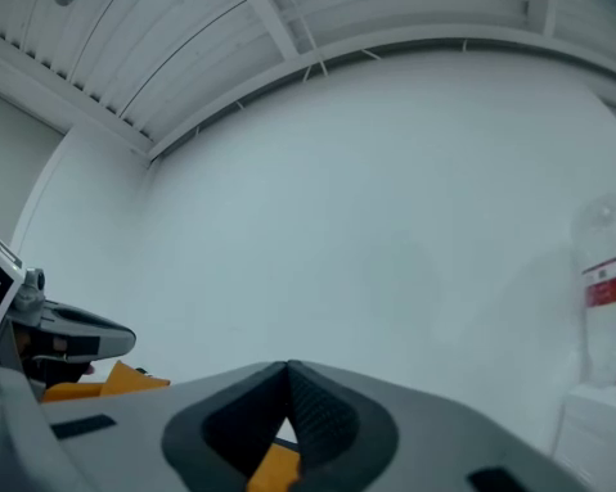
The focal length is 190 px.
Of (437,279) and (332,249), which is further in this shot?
(332,249)

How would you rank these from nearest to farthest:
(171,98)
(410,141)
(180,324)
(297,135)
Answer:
1. (410,141)
2. (180,324)
3. (297,135)
4. (171,98)

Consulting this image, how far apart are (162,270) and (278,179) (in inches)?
35.91

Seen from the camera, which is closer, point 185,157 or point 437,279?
point 437,279

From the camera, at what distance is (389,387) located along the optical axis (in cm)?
6.8

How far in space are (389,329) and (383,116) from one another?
91.5 centimetres

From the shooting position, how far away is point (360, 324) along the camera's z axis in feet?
1.81

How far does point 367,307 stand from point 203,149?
5.276ft

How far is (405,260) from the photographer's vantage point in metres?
0.57

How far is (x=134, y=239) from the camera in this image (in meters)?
1.37

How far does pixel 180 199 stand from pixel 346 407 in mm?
1530

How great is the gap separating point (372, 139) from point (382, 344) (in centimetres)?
80.4

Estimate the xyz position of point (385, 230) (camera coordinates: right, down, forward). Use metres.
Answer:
(0.258, -0.053, 0.631)

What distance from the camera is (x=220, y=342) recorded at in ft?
2.29

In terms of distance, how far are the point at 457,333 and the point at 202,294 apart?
39.46 inches

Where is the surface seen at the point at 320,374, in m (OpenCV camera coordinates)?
(0.007, 0.062, 0.082)

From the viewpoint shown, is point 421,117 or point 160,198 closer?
point 421,117

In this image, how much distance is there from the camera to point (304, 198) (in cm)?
79.8

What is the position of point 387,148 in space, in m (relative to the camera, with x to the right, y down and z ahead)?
(0.332, -0.406, 0.744)

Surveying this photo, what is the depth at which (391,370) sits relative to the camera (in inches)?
18.49

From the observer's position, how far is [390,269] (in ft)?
1.91

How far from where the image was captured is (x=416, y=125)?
0.74 metres

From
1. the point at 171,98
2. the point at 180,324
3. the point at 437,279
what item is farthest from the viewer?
the point at 171,98
